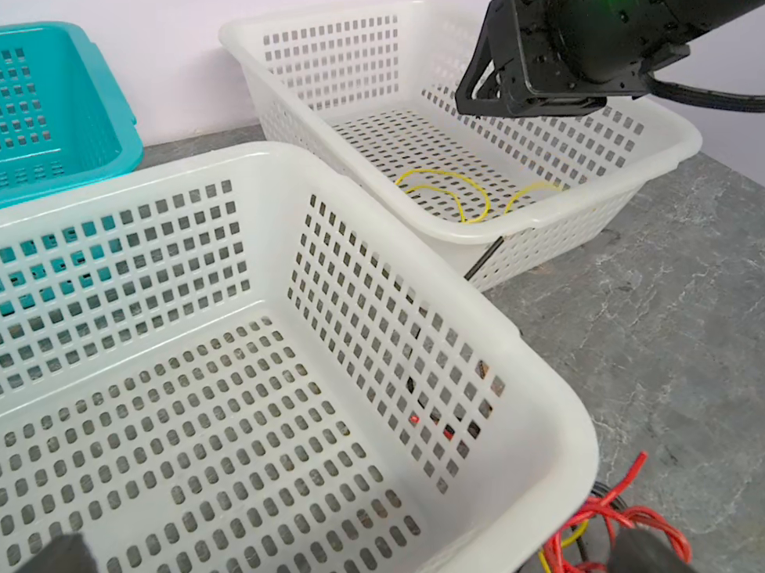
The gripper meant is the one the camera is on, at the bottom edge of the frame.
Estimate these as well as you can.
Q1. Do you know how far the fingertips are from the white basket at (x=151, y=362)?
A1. 27.5 centimeters

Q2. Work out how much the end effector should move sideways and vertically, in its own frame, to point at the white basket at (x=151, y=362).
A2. 11.9 centimeters to the left, 11.7 centimeters down

